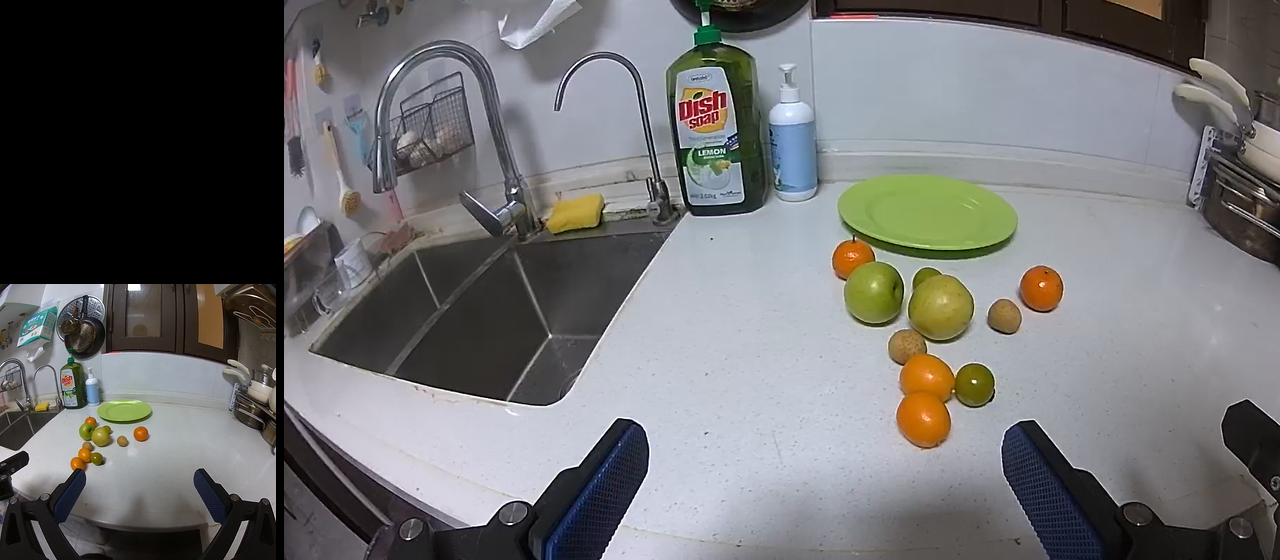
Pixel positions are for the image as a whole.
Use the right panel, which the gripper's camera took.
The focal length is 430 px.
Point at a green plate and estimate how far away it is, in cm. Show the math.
Location: (928, 213)
Opposite edges: (837, 202), (1018, 224)
Size in the image = √((1018 − 837)² + (224 − 202)²) = 182 px
True size ≈ 22.1 cm
Depth = focal length × true size / size in the image = 430 × 22.1 / 182 = 52.2 cm
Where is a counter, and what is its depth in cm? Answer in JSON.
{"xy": [759, 316], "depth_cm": 37.3}
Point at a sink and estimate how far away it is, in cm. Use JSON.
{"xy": [479, 307], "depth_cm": 51.1}
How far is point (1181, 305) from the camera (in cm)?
35.8
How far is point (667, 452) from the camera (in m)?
0.256
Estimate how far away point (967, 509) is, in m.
0.216
